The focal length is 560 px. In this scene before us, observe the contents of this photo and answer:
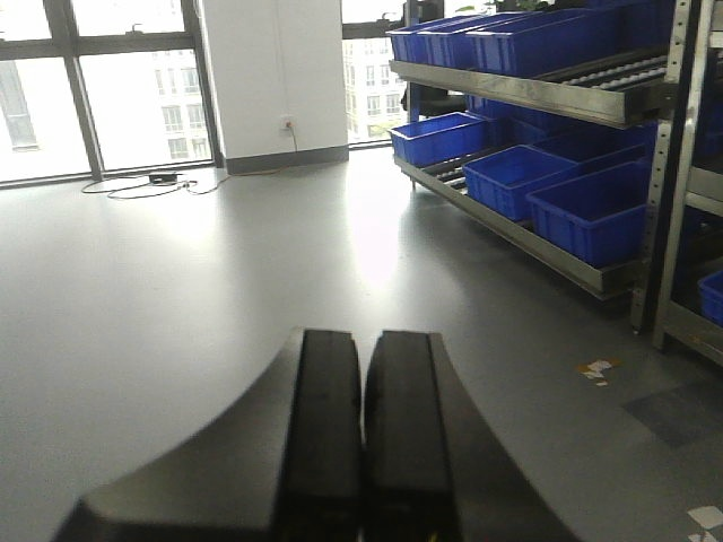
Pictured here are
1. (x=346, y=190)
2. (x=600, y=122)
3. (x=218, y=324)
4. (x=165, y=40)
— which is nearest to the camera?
(x=600, y=122)

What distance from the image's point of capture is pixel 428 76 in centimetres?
258.6

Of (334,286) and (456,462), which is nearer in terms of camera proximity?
(456,462)

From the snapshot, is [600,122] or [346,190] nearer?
[600,122]

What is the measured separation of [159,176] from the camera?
372.7cm

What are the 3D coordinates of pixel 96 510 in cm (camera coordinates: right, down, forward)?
(-2.8, 2.9, 6.1)

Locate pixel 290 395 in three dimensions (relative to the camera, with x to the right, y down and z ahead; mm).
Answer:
(-10, 25, 95)

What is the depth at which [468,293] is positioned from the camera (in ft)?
6.746

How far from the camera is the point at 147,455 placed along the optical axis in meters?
1.394

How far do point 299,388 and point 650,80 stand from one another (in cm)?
188.2

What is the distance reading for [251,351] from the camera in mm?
1772

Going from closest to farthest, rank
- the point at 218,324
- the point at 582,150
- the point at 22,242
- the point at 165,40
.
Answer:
the point at 218,324, the point at 582,150, the point at 22,242, the point at 165,40

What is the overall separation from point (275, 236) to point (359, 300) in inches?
31.32

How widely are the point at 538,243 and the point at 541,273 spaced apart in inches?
10.22

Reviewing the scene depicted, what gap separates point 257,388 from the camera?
9.8 cm

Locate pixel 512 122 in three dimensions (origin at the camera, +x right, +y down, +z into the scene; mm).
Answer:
(825, -628, 2847)

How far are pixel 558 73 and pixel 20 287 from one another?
2224 mm

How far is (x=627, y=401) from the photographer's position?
4.783 feet

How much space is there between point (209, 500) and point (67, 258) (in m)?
2.805

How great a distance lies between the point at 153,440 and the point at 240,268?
3.373ft

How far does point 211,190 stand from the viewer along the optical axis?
135.76 inches

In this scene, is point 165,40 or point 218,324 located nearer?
point 218,324

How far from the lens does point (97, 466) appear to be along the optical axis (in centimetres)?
135.3
